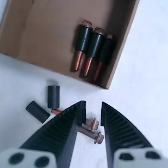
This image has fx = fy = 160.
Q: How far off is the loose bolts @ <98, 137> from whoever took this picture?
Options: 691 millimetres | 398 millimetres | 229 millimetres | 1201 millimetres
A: 229 millimetres
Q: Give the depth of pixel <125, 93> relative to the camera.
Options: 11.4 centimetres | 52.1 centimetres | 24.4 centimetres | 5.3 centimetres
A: 24.4 centimetres
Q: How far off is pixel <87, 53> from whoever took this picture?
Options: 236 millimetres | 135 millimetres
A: 236 millimetres
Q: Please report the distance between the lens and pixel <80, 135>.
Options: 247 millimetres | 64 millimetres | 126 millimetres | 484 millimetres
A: 247 millimetres
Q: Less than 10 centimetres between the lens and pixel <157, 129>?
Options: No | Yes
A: No
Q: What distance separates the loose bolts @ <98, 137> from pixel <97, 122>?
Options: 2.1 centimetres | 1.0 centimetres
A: 2.1 centimetres
